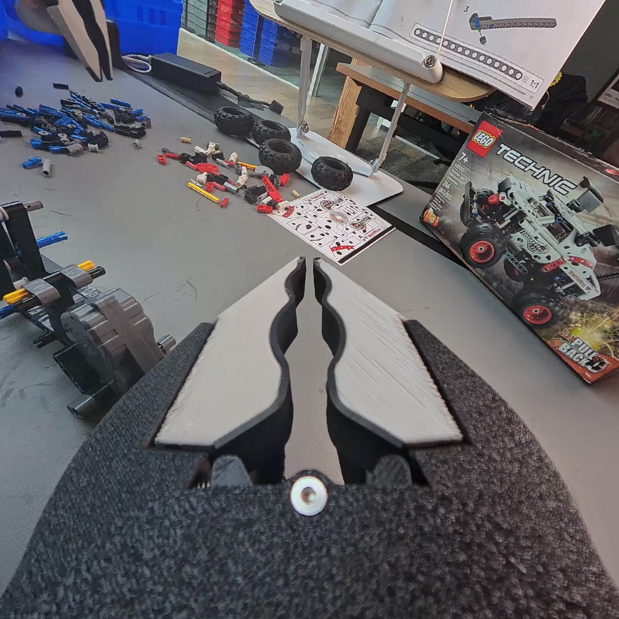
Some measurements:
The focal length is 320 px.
the point at 474,216 compared to the point at 124,285, nearer	The point at 124,285
camera proximity the point at 123,362 vs the point at 379,608	The point at 379,608
the point at 598,120 z-depth	181.2 cm
